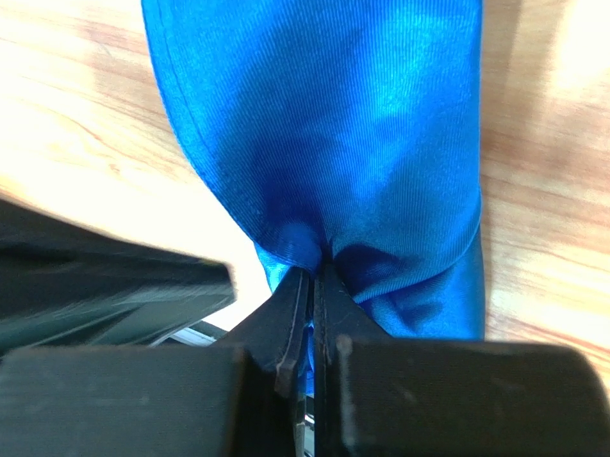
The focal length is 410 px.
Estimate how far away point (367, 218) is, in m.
0.119
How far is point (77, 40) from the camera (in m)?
0.143
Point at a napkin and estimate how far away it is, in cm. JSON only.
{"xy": [329, 121], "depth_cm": 11.0}
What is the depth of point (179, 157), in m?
0.155
